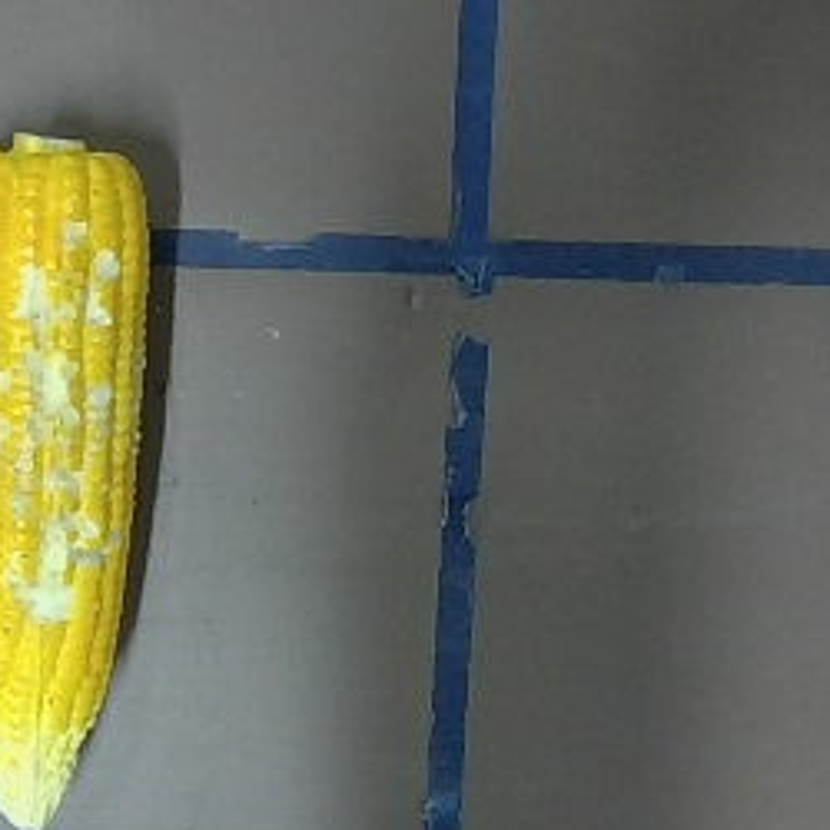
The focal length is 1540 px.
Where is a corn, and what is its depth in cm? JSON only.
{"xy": [44, 214], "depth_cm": 36.7}
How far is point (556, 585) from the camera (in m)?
0.423
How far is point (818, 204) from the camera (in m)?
0.403
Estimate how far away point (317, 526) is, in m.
0.422
